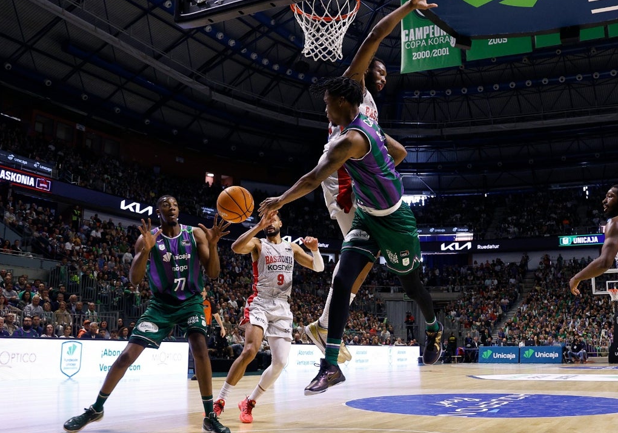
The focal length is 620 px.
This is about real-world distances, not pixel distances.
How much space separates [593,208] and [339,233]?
16.1 meters

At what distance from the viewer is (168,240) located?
6089mm

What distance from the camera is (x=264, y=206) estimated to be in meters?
4.35

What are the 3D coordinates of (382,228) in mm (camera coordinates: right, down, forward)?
(578, 93, 4834)

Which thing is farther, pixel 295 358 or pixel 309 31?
pixel 295 358

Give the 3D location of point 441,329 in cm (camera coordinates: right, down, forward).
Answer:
(121, 103, 565)

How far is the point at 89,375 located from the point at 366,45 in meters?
11.7

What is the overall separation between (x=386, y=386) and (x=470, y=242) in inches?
1101

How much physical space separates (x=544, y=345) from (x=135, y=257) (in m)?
26.9

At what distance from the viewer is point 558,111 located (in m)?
32.4

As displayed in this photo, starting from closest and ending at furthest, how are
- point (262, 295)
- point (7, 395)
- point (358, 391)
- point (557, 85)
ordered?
point (262, 295) → point (7, 395) → point (358, 391) → point (557, 85)

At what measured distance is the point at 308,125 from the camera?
108 ft

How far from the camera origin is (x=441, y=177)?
43.3 m

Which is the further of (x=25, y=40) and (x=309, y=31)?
(x=25, y=40)

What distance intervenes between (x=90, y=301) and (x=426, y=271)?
1046 inches

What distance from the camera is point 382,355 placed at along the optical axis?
80.4ft

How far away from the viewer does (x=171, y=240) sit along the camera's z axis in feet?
20.0

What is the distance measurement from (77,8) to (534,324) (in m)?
25.5

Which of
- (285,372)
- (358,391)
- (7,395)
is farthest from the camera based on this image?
(285,372)

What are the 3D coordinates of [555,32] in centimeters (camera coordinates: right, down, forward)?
(302, -225, 751)

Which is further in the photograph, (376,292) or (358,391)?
(376,292)

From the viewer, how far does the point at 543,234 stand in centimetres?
3805

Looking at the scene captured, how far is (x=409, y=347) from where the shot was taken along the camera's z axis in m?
27.4
